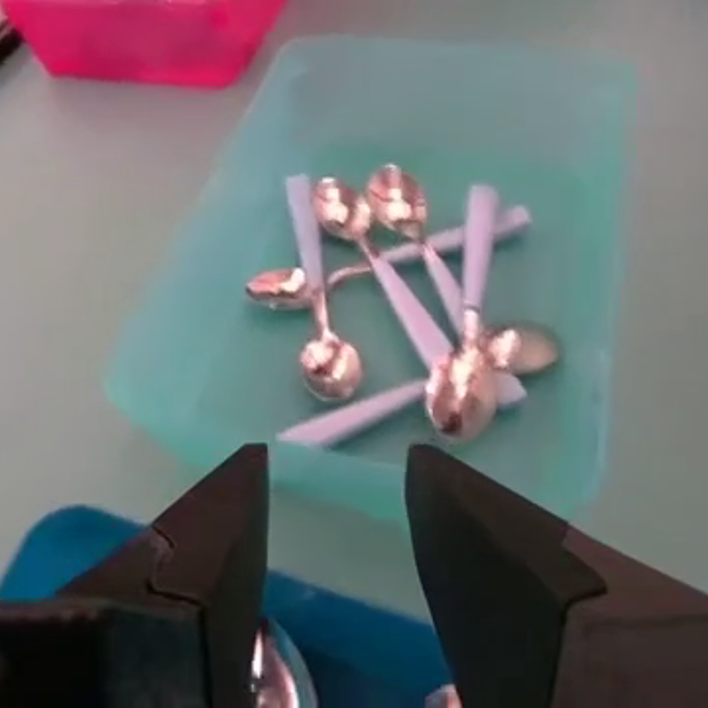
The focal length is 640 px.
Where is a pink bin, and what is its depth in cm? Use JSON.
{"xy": [185, 42], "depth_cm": 43.4}
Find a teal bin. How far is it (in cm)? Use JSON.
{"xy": [508, 117], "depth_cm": 36.2}
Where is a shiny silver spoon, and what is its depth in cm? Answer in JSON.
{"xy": [461, 394], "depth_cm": 28.3}
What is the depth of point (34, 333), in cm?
35.6
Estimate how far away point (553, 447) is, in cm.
27.8
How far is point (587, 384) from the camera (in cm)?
29.2
